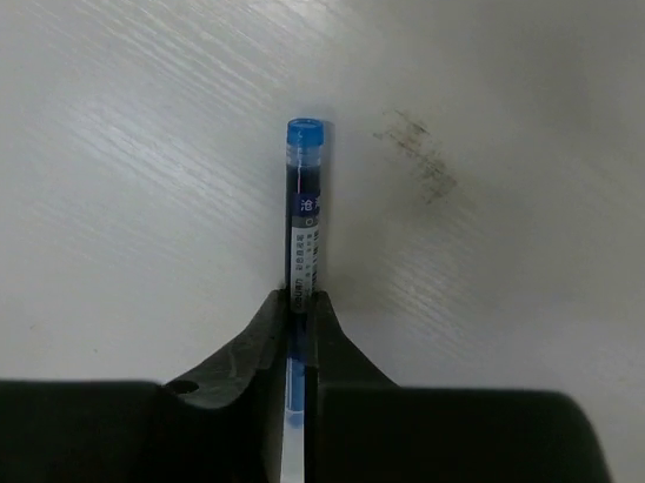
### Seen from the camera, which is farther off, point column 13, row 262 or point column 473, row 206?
Point column 13, row 262

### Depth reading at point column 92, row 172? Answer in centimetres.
13.4 centimetres

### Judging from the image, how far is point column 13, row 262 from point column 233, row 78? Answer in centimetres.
10.2 centimetres

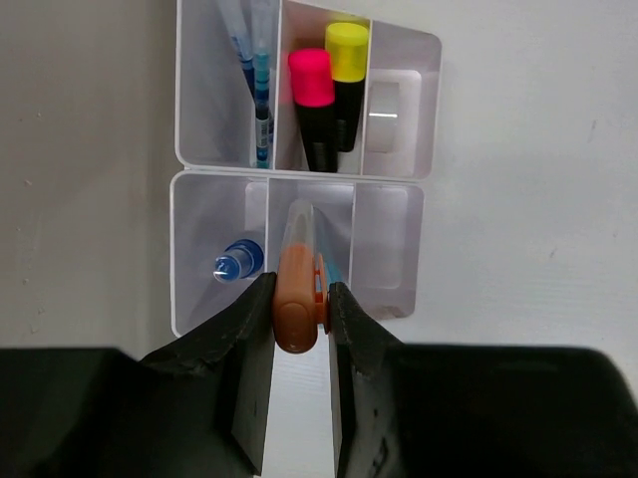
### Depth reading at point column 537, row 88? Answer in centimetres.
30.9 centimetres

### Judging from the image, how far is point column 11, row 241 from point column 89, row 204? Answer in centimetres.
8.9 centimetres

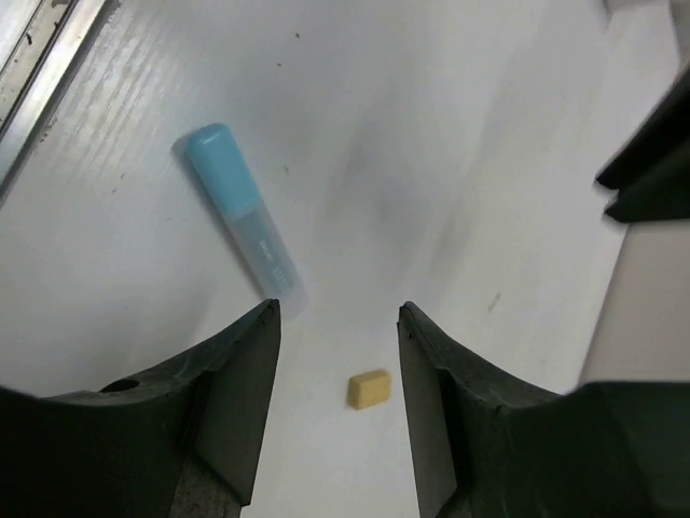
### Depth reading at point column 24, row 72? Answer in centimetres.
16.7 centimetres

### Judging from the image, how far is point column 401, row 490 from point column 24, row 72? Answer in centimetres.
39.2 centimetres

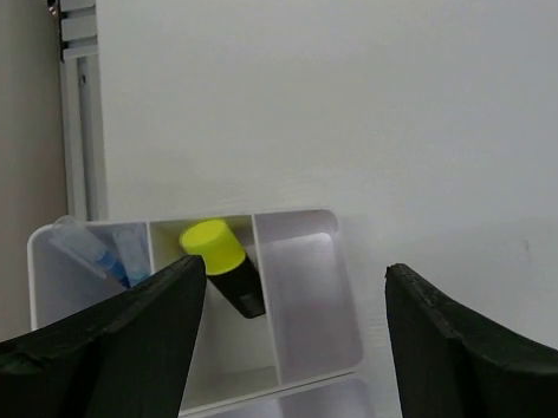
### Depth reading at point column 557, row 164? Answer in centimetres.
33.6 centimetres

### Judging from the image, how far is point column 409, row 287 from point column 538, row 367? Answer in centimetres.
5.2 centimetres

